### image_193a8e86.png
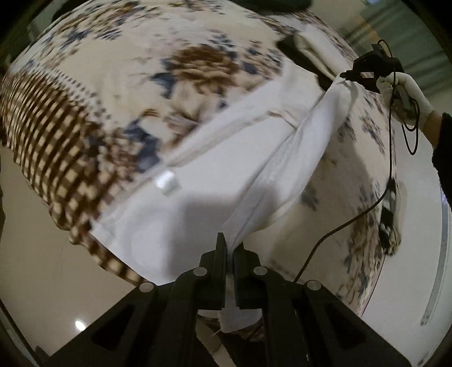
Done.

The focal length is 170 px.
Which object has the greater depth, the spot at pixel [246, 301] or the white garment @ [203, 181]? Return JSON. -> {"value": "white garment @ [203, 181]"}
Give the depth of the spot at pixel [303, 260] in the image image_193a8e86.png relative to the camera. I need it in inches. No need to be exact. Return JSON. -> {"value_in": 11}
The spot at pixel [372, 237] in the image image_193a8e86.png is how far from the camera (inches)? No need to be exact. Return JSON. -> {"value_in": 16}
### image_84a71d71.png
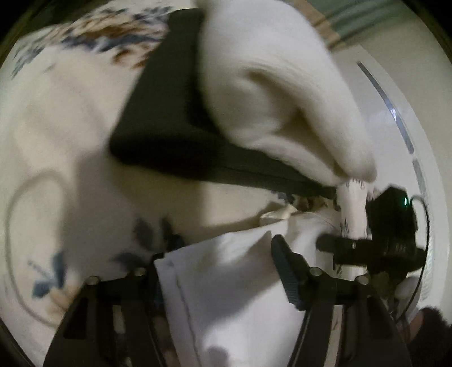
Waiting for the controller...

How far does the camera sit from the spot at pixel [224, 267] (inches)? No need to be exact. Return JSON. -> {"value_in": 4}
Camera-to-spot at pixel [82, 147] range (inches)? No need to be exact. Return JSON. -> {"value_in": 3}
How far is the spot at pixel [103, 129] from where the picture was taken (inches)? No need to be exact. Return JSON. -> {"value_in": 4}
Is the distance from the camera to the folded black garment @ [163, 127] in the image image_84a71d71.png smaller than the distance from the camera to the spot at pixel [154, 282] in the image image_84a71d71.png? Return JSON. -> {"value": false}
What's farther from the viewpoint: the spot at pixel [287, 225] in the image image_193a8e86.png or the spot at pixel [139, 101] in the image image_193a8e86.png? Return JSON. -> {"value": "spot at pixel [287, 225] in the image image_193a8e86.png"}
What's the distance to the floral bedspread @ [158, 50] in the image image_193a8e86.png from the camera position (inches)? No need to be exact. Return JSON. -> {"value_in": 10}
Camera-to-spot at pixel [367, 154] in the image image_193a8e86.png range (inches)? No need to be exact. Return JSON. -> {"value_in": 18}
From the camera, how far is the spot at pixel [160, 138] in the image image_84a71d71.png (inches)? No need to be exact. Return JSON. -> {"value_in": 4}
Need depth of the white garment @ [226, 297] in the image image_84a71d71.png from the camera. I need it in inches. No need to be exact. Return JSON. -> {"value_in": 4}
